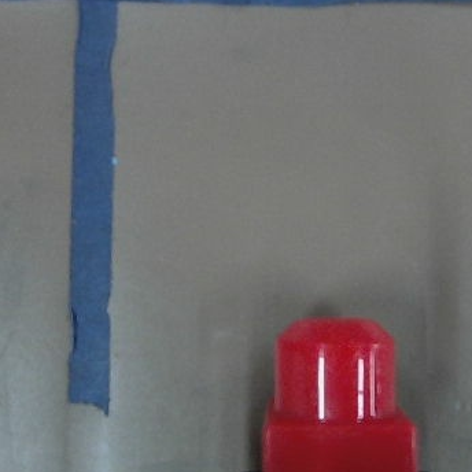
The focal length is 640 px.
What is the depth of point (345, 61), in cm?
16.0
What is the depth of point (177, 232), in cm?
15.9
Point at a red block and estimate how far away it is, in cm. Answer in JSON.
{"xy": [340, 461], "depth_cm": 12.7}
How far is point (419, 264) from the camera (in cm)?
16.1
